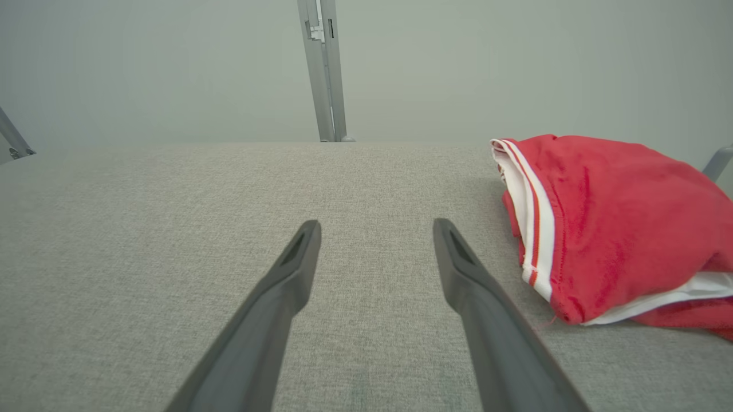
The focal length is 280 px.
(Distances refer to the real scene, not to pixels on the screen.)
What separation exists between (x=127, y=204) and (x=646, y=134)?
99.9 centimetres

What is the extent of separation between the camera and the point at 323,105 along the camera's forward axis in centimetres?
69.4

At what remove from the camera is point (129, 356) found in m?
0.169

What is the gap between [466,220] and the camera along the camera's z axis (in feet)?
0.834

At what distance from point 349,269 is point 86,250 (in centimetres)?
23.8

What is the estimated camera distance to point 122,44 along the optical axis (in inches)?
25.05

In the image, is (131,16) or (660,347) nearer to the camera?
(660,347)

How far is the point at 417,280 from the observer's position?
204 mm

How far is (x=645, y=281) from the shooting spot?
0.153 meters

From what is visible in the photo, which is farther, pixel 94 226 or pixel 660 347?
pixel 94 226

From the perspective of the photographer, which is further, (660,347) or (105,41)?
(105,41)

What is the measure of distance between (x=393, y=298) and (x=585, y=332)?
0.121 metres

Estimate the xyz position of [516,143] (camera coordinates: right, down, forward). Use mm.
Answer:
(136, -57, 254)

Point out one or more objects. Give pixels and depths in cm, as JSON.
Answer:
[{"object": "garment", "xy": [618, 222], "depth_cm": 17.4}]

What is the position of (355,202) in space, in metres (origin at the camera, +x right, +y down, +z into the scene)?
(-0.010, -0.004, 0.280)

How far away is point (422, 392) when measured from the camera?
15.1 cm

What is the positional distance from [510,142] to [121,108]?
3.114 ft

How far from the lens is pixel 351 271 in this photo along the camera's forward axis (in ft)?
0.695
